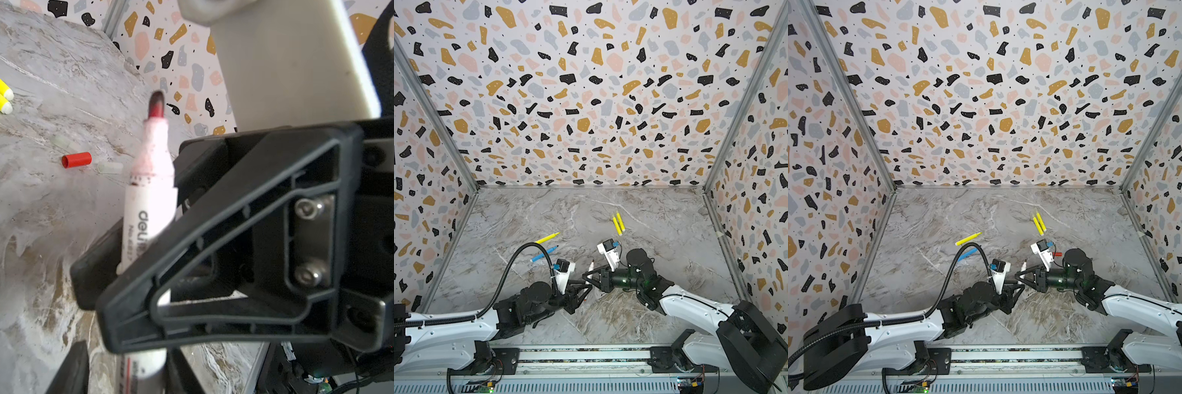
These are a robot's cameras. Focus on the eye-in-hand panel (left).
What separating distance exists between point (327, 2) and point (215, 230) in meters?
0.070

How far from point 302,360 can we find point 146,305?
370 mm

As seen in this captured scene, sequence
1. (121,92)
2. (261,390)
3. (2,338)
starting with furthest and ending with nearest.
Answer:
(121,92)
(261,390)
(2,338)

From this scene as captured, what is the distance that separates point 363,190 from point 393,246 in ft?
0.057

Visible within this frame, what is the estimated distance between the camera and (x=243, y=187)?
0.265 ft

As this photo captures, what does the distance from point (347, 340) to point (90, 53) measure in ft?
2.065

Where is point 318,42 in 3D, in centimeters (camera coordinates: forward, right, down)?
(9.7, 3.6, -4.5)

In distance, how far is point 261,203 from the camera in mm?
83

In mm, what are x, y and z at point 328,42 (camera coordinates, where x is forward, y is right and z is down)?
(96, 38, -44)

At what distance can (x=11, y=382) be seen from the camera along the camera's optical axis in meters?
0.147

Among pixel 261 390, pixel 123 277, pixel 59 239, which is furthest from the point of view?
pixel 261 390

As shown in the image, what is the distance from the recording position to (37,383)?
0.158 m

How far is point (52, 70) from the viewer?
1.344ft

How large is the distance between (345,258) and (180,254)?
57 millimetres

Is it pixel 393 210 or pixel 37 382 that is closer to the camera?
pixel 393 210

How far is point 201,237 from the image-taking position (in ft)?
0.256

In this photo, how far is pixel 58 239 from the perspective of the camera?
0.775ft

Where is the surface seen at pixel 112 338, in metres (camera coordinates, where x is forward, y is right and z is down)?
(0.063, -0.022, 0.035)

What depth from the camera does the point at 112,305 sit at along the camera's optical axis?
6.2cm

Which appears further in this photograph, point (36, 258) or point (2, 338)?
point (36, 258)

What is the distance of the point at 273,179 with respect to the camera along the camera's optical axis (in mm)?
80

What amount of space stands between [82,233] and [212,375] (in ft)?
0.656

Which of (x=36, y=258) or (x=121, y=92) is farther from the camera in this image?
(x=121, y=92)
